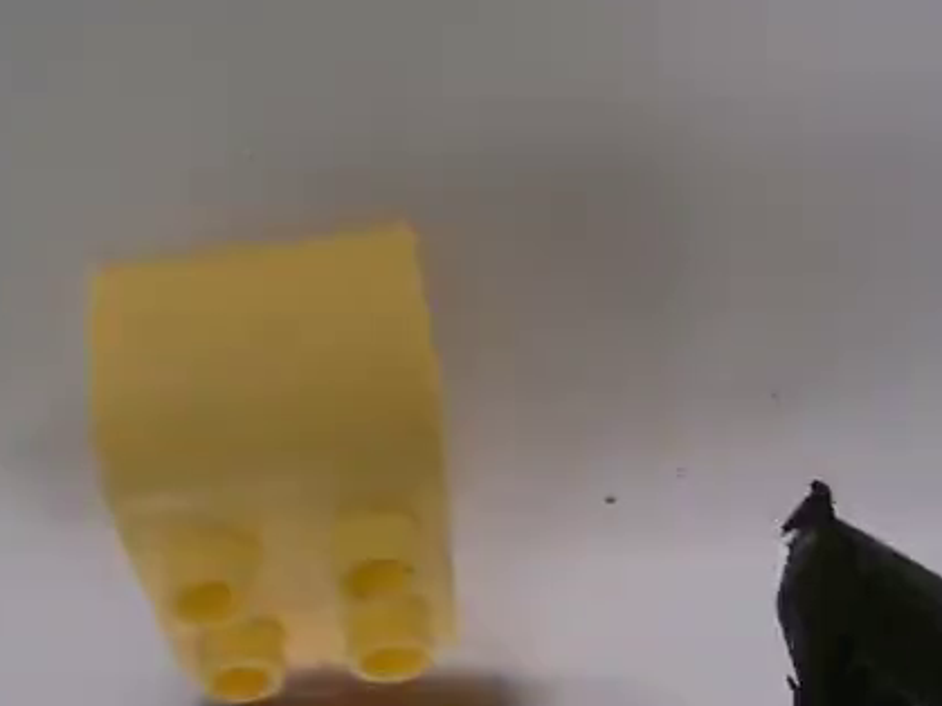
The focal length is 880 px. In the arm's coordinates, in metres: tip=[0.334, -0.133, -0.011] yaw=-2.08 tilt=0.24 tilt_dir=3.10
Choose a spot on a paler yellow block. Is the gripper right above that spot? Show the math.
Paler yellow block: at (273, 430)
Going straight down, the gripper lands at: (358, 567)
Offset right in the image ~ -0.008 m
Offset up in the image ~ 0.023 m
Image right, in the arm's axes = (cos(yaw), sin(yaw)) = (cos(-2.08), sin(-2.08)) = (-0.487, -0.873)
Image up, in the arm's axes = (-sin(yaw), cos(yaw)) = (0.873, -0.487)
Move = offset right * image right + offset up * image up = -0.008 * (-0.487, -0.873) + 0.023 * (0.873, -0.487) = (0.024, -0.004) m
New position = tip + move = (0.334, -0.133) + (0.024, -0.004) = (0.358, -0.137) m
Length of the move = sqrt(0.024**2 + (-0.004)**2) = 0.024 m
Lined up (within 0.02 m)? 0.024 >= 0.02, so no
